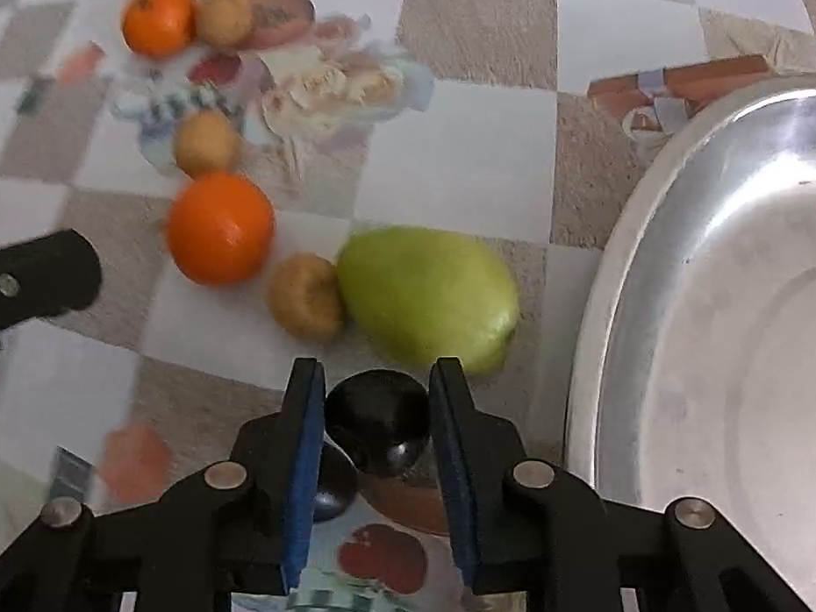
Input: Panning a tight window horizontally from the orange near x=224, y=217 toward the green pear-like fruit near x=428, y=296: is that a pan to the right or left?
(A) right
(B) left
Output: A
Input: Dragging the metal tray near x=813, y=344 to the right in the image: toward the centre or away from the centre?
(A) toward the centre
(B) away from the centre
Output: B
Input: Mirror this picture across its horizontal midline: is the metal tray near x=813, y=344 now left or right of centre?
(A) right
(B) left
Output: A
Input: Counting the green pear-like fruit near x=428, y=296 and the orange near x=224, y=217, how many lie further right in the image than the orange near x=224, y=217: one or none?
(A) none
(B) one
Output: B
